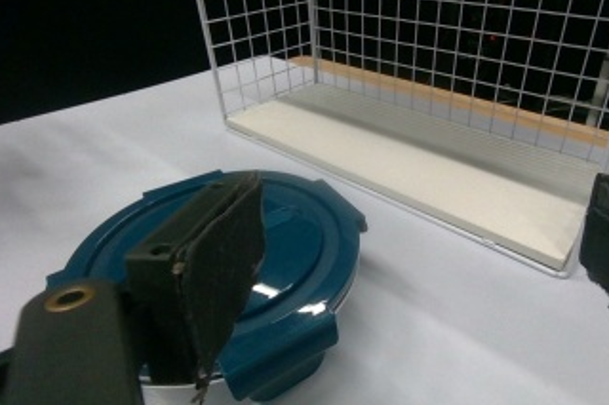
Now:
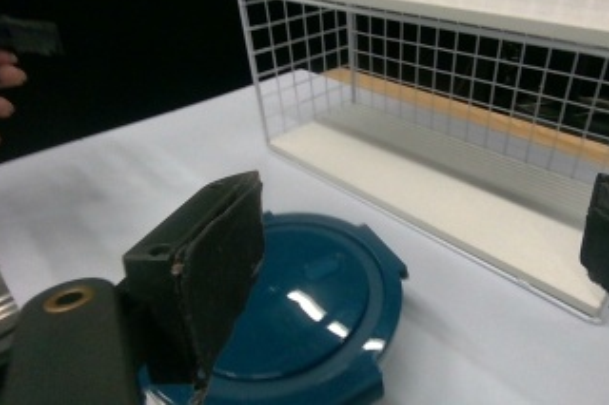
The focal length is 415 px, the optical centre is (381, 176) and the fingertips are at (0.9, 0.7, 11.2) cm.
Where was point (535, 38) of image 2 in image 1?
out of view
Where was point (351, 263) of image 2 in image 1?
[305, 215]
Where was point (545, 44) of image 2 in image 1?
out of view
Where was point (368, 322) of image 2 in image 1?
[321, 269]
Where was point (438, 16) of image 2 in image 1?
out of view
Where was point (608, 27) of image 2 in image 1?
out of view
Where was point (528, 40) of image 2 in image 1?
out of view
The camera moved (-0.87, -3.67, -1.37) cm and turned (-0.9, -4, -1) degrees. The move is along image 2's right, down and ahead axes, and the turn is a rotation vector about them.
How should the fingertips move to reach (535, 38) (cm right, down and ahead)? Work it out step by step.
Match in image 1: out of view, so can't triangulate
Depth: about 25.3 cm
Right of the camera = (x - centre x) * depth / focal length = (535 - 381) * 25.3 / 415 = 9.4 cm
Down from the camera = (y - centre y) * depth / focal length = (38 - 176) * 25.3 / 415 = -8.4 cm
From the fingertips = (right, down, depth) - fingertips = (9.4, -8.4, 25.3) - (0.9, 0.7, 11.2) = (8.5, -9.1, 14.1) cm
If I closed now, would that point be between the fingertips? no
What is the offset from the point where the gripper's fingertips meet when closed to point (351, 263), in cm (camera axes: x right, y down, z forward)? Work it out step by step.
Match in image 1: (305, 215)
Lens distortion: small
With the camera's turn undone = (305, 215) rotated by (0.9, 4, 1) degrees = (334, 207)
Disparity in y = 207 - 263 = -56 px
Pixels from centre = 207 - 176 = 31 px
Depth = (focal length * move down - pixels from centre * move ahead) / disparity = (415 * (-3.67) - 31 * (-1.37)) / (-56) = (-1523.05 - (-42.47)) / (-56) = -1480.58 / (-56) = 26.4 cm
Right of the camera = (x - centre x) * depth / focal length = (351 - 381) * 26.4 / 415 = -1.9 cm
Down from the camera = (y - centre y) * depth / focal length = (263 - 176) * 26.4 / 415 = 5.5 cm
From the fingertips = (right, down, depth) - fingertips = (-1.9, 5.5, 26.4) - (0.9, 0.7, 11.2) = (-2.8, 4.8, 15.2) cm
If I closed now, would that point be between the fingertips? no
